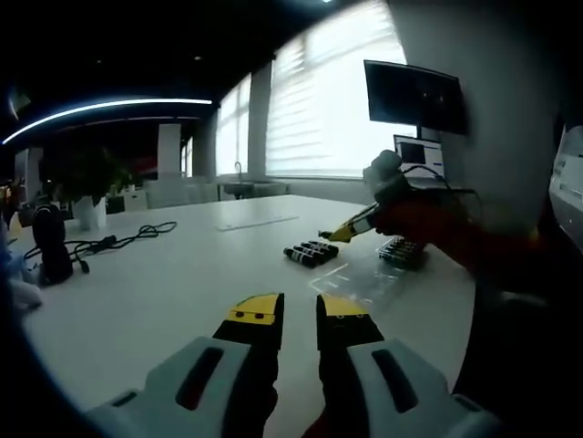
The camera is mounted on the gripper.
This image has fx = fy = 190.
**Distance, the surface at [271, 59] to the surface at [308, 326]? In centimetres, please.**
298.1 centimeters.

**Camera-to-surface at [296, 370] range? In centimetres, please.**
12.1 centimeters.

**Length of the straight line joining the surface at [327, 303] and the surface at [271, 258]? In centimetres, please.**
25.1 centimeters.

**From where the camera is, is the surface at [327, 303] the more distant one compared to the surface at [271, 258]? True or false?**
False.

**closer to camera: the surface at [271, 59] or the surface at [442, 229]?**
The surface at [442, 229].

